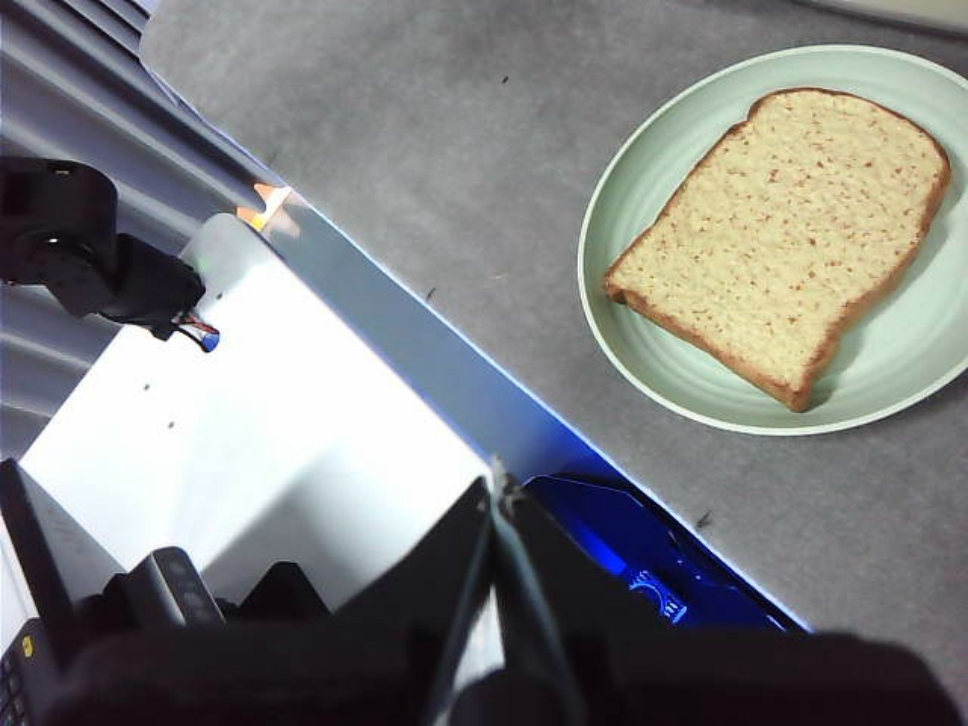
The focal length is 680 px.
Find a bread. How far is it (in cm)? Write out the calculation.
Position in the image: (802, 218)
Edge pixels: (701, 347), (877, 105)
Size in pixels = sqrt((877 - 701)^2 + (347 - 105)^2) = 299 px
Physical size ≈ 14.1 cm
Distance = focal length * physical size / size in pixels = 680 * 14.1 / 299 = 32.1 cm
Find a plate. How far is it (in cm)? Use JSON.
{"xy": [905, 348], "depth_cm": 30.1}
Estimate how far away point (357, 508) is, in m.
0.42
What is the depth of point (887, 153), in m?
0.32
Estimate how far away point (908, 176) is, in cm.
30.9
